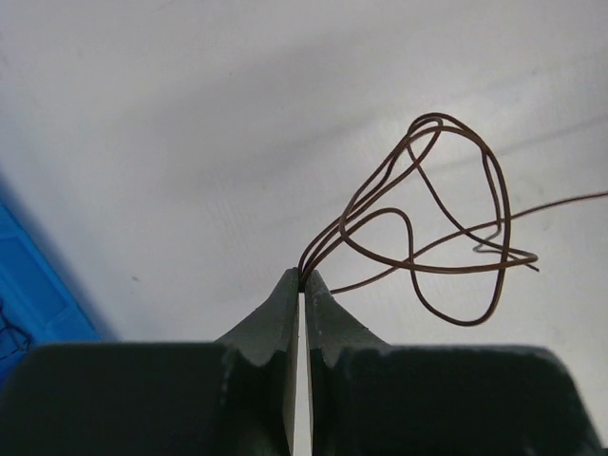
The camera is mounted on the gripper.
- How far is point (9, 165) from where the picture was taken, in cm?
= 28.8
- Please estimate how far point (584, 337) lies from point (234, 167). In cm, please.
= 29.6
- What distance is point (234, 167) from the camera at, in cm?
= 27.3
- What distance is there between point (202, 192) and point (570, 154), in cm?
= 25.9
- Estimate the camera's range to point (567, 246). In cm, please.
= 26.6
